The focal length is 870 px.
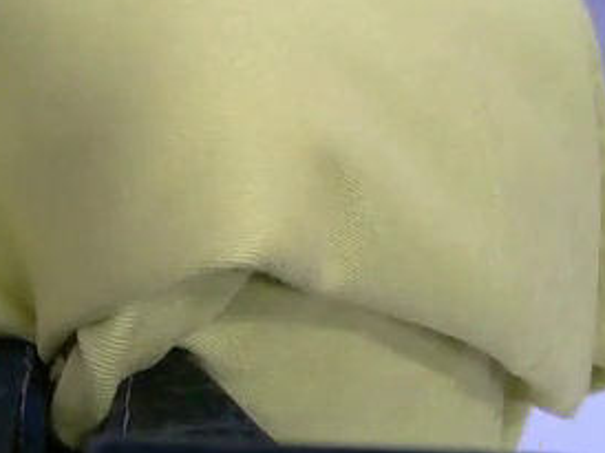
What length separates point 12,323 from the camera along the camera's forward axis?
0.105 m

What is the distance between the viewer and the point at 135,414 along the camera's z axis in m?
0.086

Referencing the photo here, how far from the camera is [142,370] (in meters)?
0.099

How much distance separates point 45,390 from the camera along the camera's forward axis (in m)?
0.094

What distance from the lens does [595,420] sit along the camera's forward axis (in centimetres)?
51.9

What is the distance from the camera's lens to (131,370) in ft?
0.321

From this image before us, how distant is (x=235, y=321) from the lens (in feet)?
0.368

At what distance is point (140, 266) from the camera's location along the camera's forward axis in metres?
0.093

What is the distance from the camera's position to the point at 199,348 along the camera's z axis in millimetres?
108
